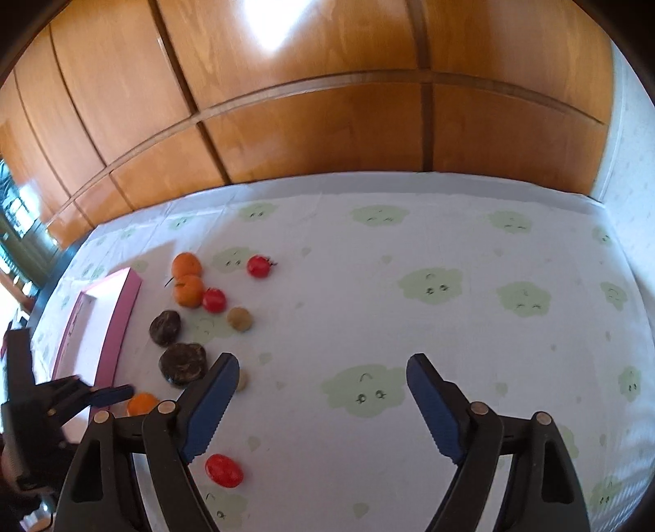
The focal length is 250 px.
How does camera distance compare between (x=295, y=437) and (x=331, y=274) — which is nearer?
(x=295, y=437)

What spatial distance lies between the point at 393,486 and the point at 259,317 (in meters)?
0.199

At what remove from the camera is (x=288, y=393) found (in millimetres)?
197

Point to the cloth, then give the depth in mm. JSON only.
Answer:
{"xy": [471, 287], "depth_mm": 217}

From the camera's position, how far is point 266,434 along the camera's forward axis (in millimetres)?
177

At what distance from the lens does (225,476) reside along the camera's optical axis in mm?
140

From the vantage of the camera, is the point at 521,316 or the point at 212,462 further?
the point at 521,316

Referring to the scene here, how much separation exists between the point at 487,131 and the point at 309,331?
38.4 centimetres

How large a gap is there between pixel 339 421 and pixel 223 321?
0.159 meters

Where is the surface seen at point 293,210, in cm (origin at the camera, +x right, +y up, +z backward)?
(-4.1, 10.4, -33.9)

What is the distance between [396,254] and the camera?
0.851 feet

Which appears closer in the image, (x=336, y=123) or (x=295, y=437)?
(x=295, y=437)

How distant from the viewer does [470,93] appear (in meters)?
0.231

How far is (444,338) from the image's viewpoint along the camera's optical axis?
19.6 centimetres

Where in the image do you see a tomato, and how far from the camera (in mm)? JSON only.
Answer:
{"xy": [224, 471], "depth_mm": 143}

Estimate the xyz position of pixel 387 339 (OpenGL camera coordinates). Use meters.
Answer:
(0.056, -0.047, -0.208)

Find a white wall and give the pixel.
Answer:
(631, 143)

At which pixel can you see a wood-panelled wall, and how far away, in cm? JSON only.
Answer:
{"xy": [328, 123], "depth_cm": 33.3}

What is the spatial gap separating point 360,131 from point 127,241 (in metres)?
0.527

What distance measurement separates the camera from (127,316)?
280mm

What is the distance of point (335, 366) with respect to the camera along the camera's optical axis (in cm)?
20.4
